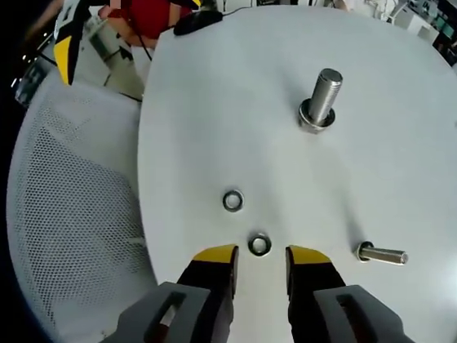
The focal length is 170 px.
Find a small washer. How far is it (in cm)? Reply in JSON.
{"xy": [232, 198], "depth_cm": 15.0}
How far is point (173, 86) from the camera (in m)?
0.203
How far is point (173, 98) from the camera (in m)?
0.195
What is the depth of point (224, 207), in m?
0.148
